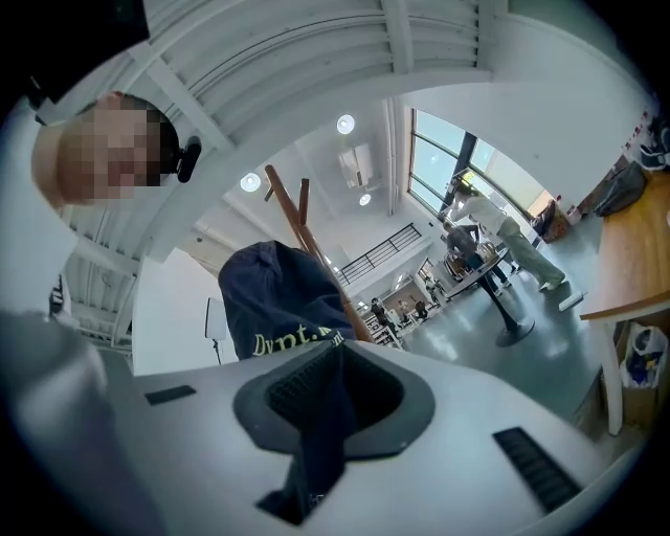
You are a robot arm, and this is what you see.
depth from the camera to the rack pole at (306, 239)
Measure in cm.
33.8 centimetres
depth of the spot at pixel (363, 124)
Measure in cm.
376.4 centimetres
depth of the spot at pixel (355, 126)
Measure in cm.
376.7 centimetres
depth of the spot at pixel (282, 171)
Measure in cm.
423.9 centimetres
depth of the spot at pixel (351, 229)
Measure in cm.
705.1 centimetres
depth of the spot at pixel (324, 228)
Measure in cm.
670.9 centimetres
